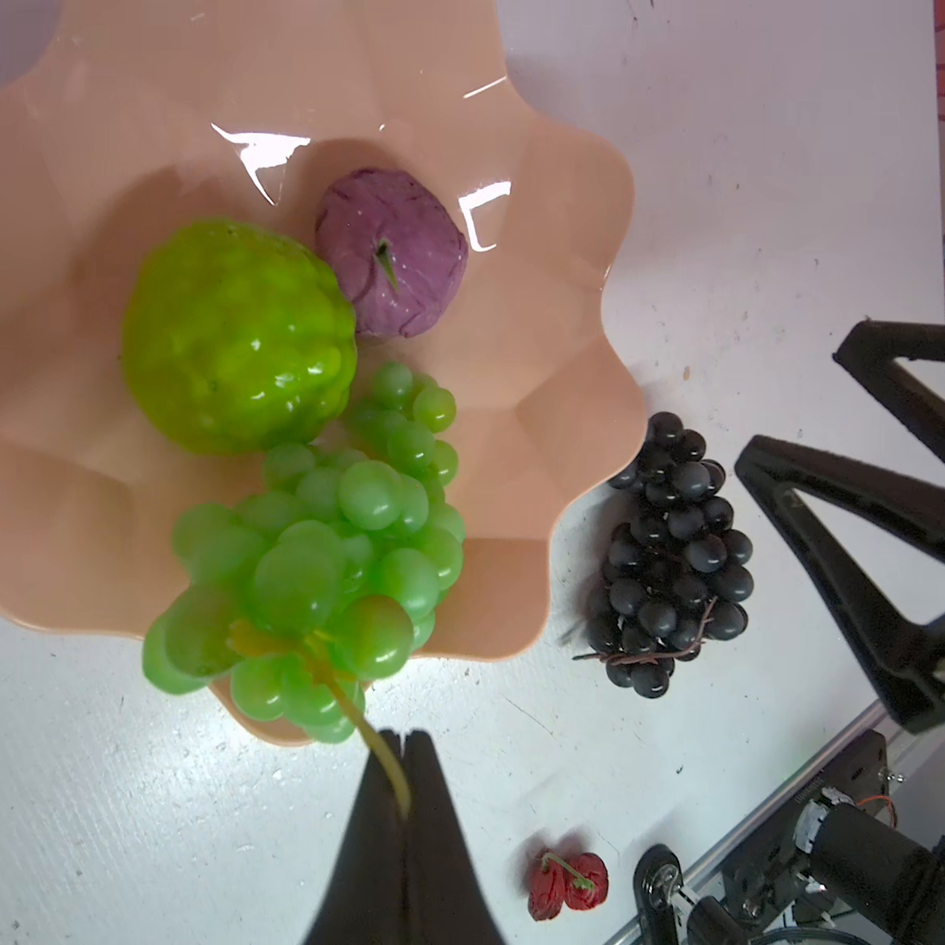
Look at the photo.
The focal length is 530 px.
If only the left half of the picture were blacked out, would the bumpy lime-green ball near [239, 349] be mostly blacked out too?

yes

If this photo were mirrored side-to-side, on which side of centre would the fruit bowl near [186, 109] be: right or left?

right

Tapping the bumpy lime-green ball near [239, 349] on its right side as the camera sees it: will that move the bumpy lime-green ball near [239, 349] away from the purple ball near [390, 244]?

yes

